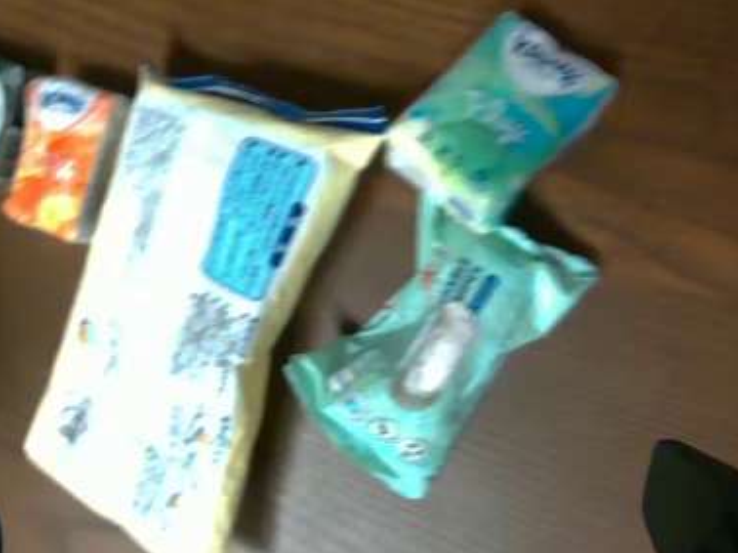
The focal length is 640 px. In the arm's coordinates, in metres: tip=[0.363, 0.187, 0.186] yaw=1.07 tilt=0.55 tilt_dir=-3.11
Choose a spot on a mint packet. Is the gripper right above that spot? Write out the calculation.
Mint packet: at (522, 96)
Going straight down, the gripper lands at: (423, 389)
Gap right in the picture ≈ 0.037 m
Gap up in the picture ≈ 0.107 m
Picture right, in the arm's axes = (cos(yaw), sin(yaw)) = (cos(1.07), sin(1.07)) = (0.480, 0.877)
Picture up, in the arm's axes = (-sin(yaw), cos(yaw)) = (-0.877, 0.480)
Move = gap right · picture right + gap up · picture up = 0.037 · (0.480, 0.877) + 0.107 · (-0.877, 0.480) = (-0.076, 0.084) m
New position = tip + move = (0.363, 0.187) + (-0.076, 0.084) = (0.287, 0.271) m
Length of the move = √((-0.076)² + 0.084²) = 0.113 m
Lined up (within 0.02 m)? 0.113 ≥ 0.02, so no
